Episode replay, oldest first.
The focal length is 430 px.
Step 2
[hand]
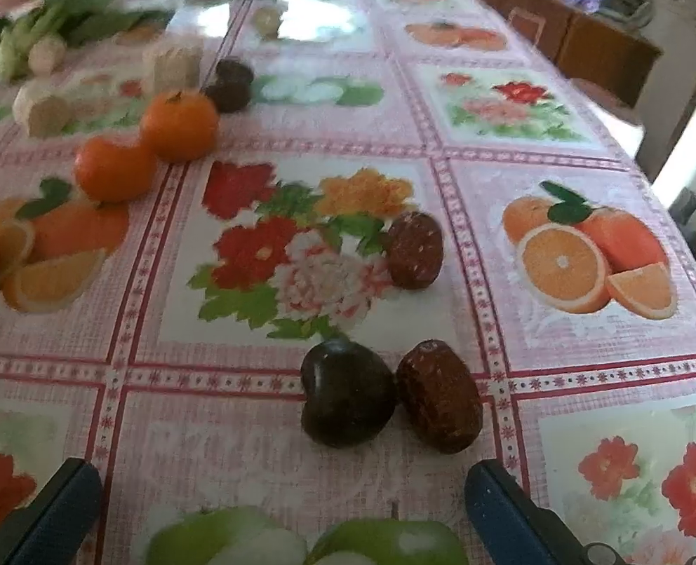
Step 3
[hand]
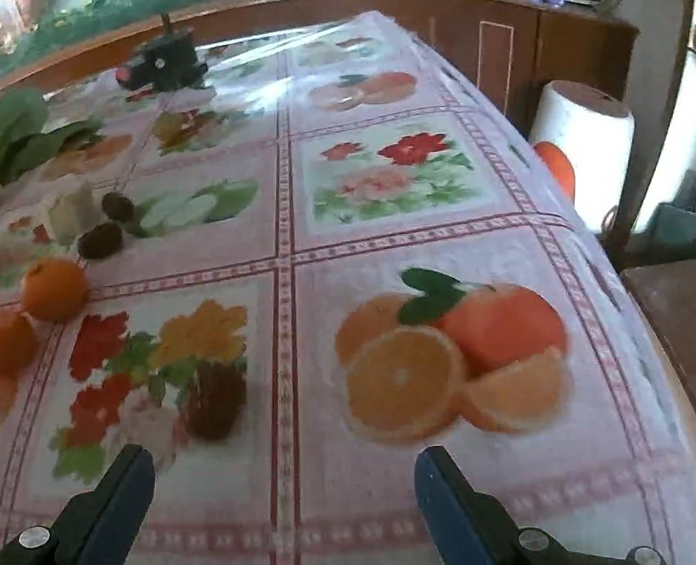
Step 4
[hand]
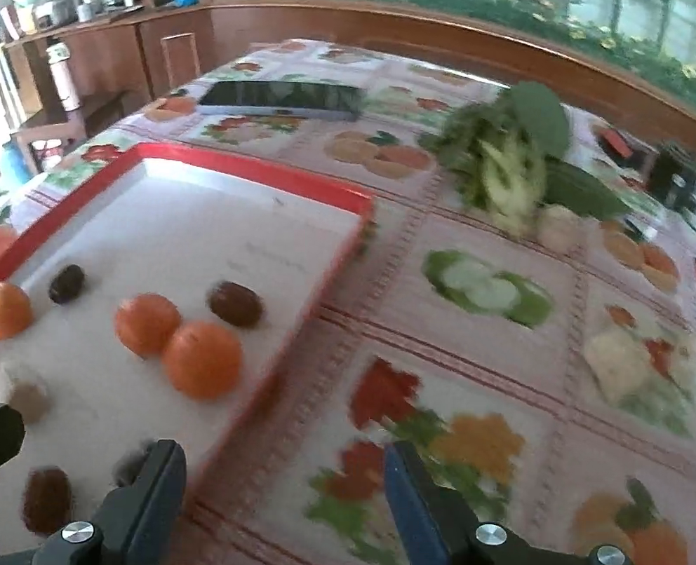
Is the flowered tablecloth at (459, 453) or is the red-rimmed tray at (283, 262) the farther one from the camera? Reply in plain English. Between the flowered tablecloth at (459, 453) and the red-rimmed tray at (283, 262), the one lying at greater depth is the red-rimmed tray.
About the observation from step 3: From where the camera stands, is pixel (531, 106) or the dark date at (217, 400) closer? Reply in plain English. Between pixel (531, 106) and the dark date at (217, 400), the lens is nearest to the dark date at (217, 400).
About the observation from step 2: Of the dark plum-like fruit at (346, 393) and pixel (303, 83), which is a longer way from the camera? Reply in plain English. From the camera's viewpoint, the farther of the dark plum-like fruit at (346, 393) and pixel (303, 83) is pixel (303, 83).
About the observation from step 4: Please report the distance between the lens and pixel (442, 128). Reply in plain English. The picture puts pixel (442, 128) at a depth of 16.0 in.
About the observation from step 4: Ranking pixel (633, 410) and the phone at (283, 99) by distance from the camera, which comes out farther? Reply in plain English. For pixel (633, 410) versus the phone at (283, 99), the deeper object is the phone at (283, 99).
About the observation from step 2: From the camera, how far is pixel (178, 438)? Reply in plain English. From where the picture was taken, pixel (178, 438) is about 4.3 in away.
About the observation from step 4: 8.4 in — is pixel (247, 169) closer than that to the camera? Nope.
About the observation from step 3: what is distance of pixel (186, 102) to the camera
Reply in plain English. As far as I can tell, pixel (186, 102) is 14.7 in from the camera.
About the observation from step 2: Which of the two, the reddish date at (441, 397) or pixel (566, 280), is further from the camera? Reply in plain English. When the reddish date at (441, 397) and pixel (566, 280) are compared by camera distance, the farther is pixel (566, 280).
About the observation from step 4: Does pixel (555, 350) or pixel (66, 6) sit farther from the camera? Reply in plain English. Between pixel (555, 350) and pixel (66, 6), the greater distance from the camera belongs to pixel (66, 6).
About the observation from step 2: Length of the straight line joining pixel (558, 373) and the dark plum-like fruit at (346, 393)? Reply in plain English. Pixel (558, 373) and the dark plum-like fruit at (346, 393) sit about 3.1 in from each other.
